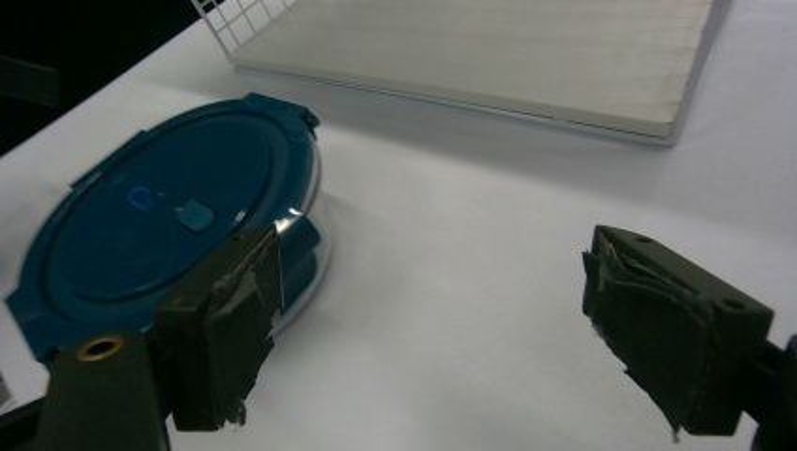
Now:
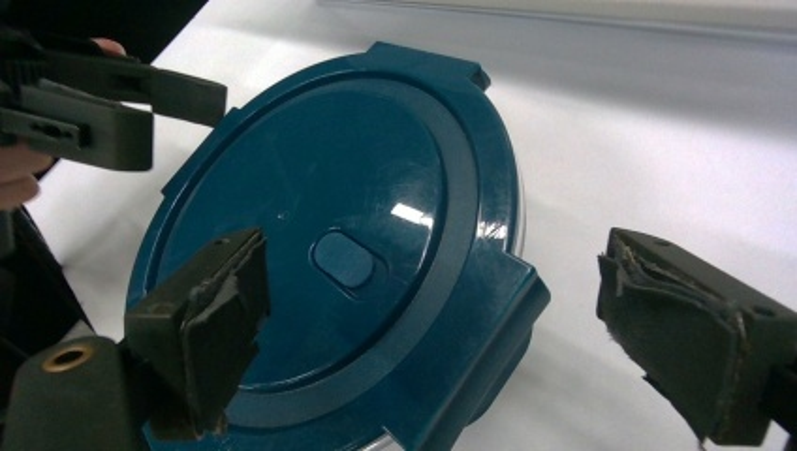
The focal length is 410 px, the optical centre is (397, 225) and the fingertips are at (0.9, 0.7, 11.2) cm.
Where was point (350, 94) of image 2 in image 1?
[226, 124]
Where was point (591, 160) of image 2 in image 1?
[398, 183]
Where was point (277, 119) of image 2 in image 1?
[173, 138]
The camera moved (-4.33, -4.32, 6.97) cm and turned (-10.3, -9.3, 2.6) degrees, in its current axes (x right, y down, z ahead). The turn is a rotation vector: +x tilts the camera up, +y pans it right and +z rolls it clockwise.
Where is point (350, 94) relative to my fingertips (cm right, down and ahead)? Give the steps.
Match in image 1: (226, 124)
Lens distortion: small
With the camera's turn undone = (226, 124) rotated by (10.3, 9.3, -2.6) degrees = (286, 56)
Parallax in x = 286 - 350 = -64 px
Pixels from centre = 286 - 397 = -111 px
Depth = (focal length × move right - pixels from centre × move ahead) / parallax = (410 × (-4.33) - (-111) × 6.97) / (-64) = (-1775.3 - (-773.67)) / (-64) = -1001.63 / (-64) = 15.7 cm
Right of the camera = (x - centre x) × depth / focal length = (350 - 397) × 15.7 / 410 = -1.8 cm
Down from the camera = (y - centre y) × depth / focal length = (94 - 225) × 15.7 / 410 = -5.0 cm
Offset = (right, down, depth) - fingertips = (-1.8, -5.0, 15.7) - (0.9, 0.7, 11.2) = (-2.7, -5.7, 4.5) cm
Is that point where the fingertips would close? no
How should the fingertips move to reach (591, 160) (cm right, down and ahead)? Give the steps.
Match in image 1: (398, 183)
Lens distortion: small
With the camera's turn undone = (398, 183) rotated by (10.3, 9.3, -2.6) degrees = (463, 103)
Parallax in x = 463 - 591 = -128 px
Pixels from centre = 463 - 397 = 66 px
Depth = (focal length × move right - pixels from centre × move ahead) / parallax = (410 × (-4.33) - 66 × 6.97) / (-128) = (-1775.3 - 460.02) / (-128) = -2235.32 / (-128) = 17.5 cm
Right of the camera = (x - centre x) × depth / focal length = (591 - 397) × 17.5 / 410 = 8.3 cm
Down from the camera = (y - centre y) × depth / focal length = (160 - 225) × 17.5 / 410 = -2.8 cm
Offset = (right, down, depth) - fingertips = (8.3, -2.8, 17.5) - (0.9, 0.7, 11.2) = (7.4, -3.5, 6.3) cm
Is that point where the fingertips would close? no
